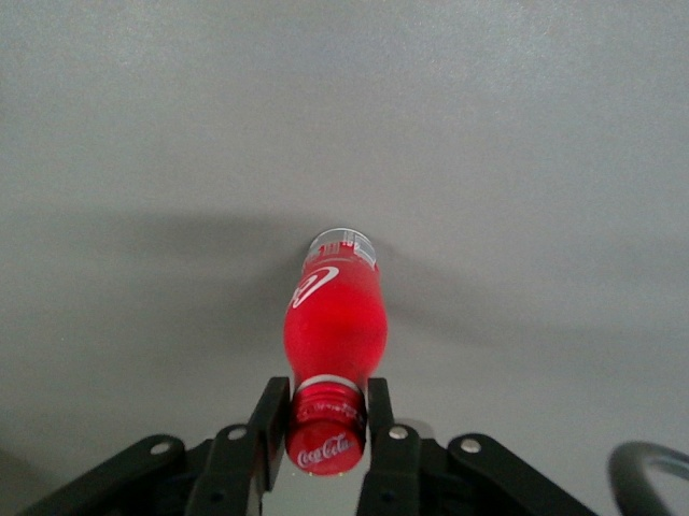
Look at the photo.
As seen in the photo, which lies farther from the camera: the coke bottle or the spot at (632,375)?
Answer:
the spot at (632,375)
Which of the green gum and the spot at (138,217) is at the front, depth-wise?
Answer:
not in view
